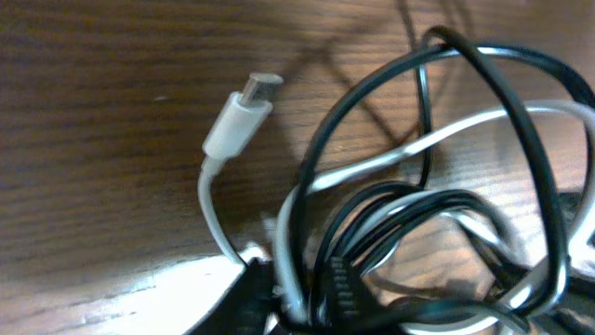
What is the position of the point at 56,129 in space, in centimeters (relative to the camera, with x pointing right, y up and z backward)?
(-5.7, 0.9, -7.0)

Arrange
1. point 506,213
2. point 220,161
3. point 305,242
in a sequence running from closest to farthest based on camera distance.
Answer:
point 220,161
point 305,242
point 506,213

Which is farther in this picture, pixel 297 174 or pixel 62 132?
pixel 297 174

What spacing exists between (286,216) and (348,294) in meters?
0.038

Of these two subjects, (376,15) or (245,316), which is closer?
(245,316)

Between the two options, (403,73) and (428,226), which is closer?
(403,73)

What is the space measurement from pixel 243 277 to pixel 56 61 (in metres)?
0.066

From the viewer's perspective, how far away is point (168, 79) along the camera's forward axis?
0.077 metres

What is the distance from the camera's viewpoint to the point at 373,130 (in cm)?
11.1

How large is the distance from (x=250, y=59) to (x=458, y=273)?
0.520 feet

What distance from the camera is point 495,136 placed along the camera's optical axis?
0.470 ft

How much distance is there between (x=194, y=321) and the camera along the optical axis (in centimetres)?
10.2

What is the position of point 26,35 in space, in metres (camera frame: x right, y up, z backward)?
(-0.058, 0.028, -0.063)

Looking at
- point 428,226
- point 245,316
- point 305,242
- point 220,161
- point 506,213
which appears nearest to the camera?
point 245,316

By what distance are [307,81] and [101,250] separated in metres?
0.076

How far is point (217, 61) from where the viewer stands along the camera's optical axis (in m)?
0.081

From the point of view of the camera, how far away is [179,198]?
8.8 centimetres

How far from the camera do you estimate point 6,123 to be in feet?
0.217

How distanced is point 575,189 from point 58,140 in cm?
27.1

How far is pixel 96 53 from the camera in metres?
0.069

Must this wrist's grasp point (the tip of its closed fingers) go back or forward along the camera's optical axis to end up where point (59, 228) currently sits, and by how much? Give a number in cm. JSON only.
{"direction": "back", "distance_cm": 1.8}

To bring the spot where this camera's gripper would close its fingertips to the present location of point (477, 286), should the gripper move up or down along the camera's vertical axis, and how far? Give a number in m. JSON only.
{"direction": "down", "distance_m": 0.037}

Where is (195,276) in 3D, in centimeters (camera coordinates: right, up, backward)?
(-3.4, -3.5, -9.8)

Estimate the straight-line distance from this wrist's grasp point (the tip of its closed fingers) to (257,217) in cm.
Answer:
2.2

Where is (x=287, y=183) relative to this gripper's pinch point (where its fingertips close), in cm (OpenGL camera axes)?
(-0.3, 2.8, -0.6)

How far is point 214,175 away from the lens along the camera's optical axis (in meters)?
0.090
